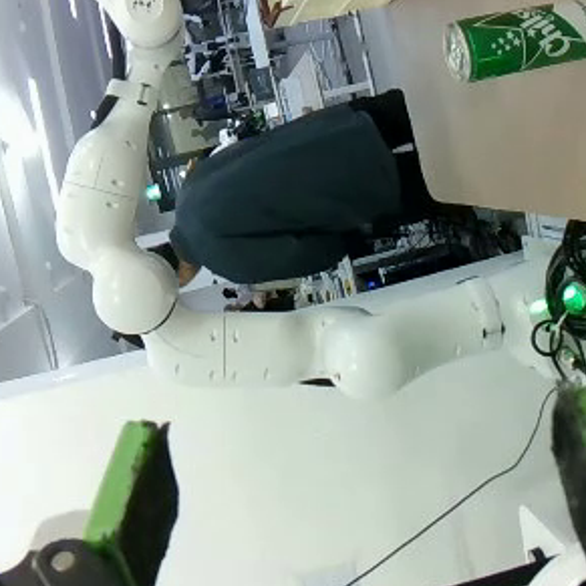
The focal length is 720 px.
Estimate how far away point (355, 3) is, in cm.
109.8
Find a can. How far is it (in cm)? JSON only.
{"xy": [490, 45], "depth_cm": 57.6}
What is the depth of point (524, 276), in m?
1.07
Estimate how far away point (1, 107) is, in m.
4.22
